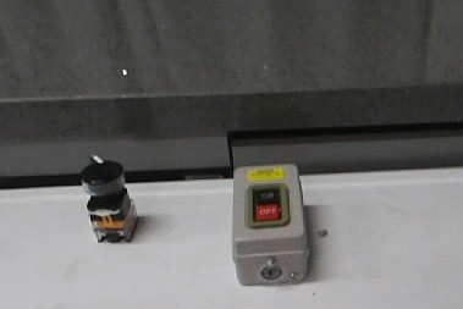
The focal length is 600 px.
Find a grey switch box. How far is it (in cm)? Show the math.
Location: (270, 227)
Edges: (233, 224), (304, 224)
Span in pixels = 304 - 233 = 71 px
True span: about 5.5 cm
Depth = focal length * true span / span in pixels = 600 * 5.5 / 71 = 46.5 cm
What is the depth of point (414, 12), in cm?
67.4
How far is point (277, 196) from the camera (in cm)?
48.5
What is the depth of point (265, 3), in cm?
71.8
